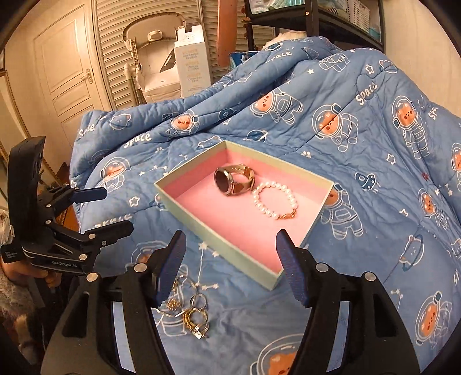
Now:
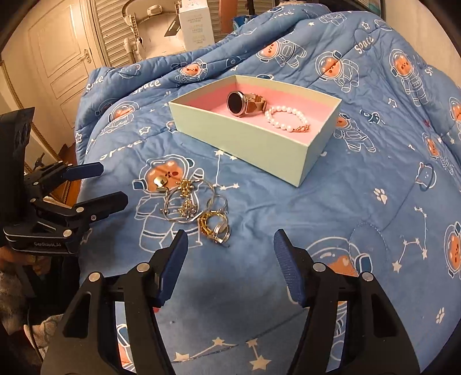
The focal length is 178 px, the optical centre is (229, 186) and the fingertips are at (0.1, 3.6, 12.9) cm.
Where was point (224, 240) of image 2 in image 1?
[203, 333]
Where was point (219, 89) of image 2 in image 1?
[208, 159]
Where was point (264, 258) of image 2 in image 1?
[233, 348]
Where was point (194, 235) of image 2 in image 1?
[180, 326]
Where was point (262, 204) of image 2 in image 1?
[236, 308]
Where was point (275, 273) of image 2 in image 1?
[241, 358]
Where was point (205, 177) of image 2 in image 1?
[189, 274]
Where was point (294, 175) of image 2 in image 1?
[269, 280]
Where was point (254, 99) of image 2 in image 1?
[242, 173]
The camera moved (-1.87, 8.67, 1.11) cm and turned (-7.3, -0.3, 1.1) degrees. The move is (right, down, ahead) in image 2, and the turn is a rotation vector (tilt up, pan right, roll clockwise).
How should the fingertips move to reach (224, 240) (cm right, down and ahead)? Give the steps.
Match in image 1: (203, 333)
Lens distortion: too large to triangulate
Depth by eye ≈ 13.7 cm
Right of the camera = (x - centre x) · depth / focal length = (224 - 229) · 13.7 / 178 = -0.4 cm
Down from the camera = (y - centre y) · depth / focal length = (240 - 186) · 13.7 / 178 = 4.2 cm
From the fingertips = (right, down, depth) - fingertips = (-0.4, 4.2, 13.7) - (0.1, 3.6, 12.9) = (-0.5, 0.6, 0.8) cm
Between the fingers? maybe
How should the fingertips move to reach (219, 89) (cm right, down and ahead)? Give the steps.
Match in image 1: (208, 159)
Lens distortion: too large to triangulate
Depth by eye ≈ 27.7 cm
Right of the camera ≈ -1.7 cm
Down from the camera ≈ -16.8 cm
From the fingertips = (right, down, depth) - fingertips = (-1.7, -16.8, 27.7) - (0.1, 3.6, 12.9) = (-1.8, -20.4, 14.8) cm
Between the fingers? no
